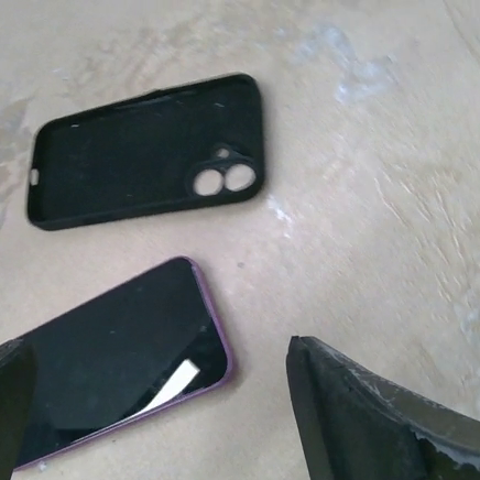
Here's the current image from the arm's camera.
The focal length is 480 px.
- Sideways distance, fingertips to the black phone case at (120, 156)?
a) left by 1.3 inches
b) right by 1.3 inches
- a
